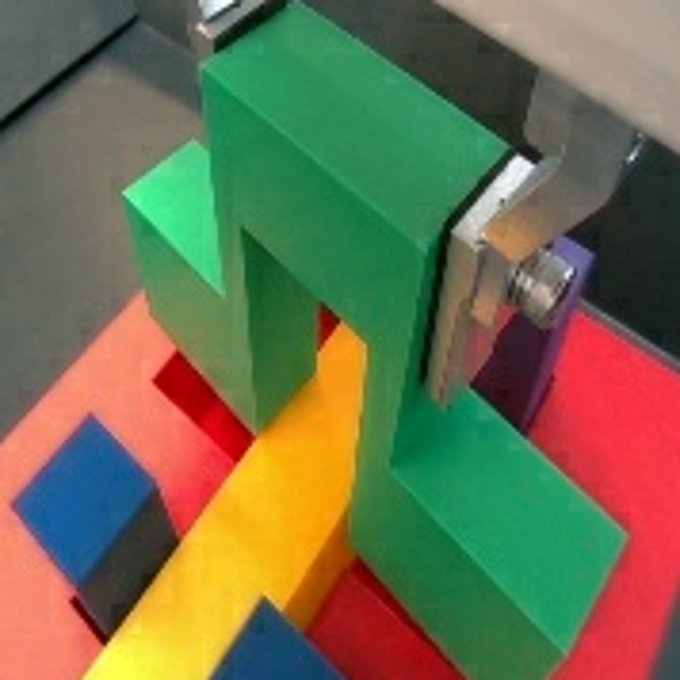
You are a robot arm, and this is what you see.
Relative to the camera, the surface at x=395, y=189 sits at a depth of 11.4 centimetres.
The distance between the lens and the surface at x=276, y=594 is 17.5 centimetres.
The surface at x=586, y=590 lies at roughly 13.6 centimetres from the camera.
From the lens, the surface at x=276, y=624 is about 14.4 centimetres away.
Between the surface at x=349, y=632 and the surface at x=662, y=105, the object deeper in the scene is the surface at x=349, y=632.
The camera is separated from the surface at x=658, y=578 by 20.5 centimetres.
The vector from the surface at x=586, y=590 to the surface at x=658, y=578 has a length of 8.9 centimetres.
Between the surface at x=349, y=632 and the surface at x=662, y=105, the distance is 16.2 centimetres.
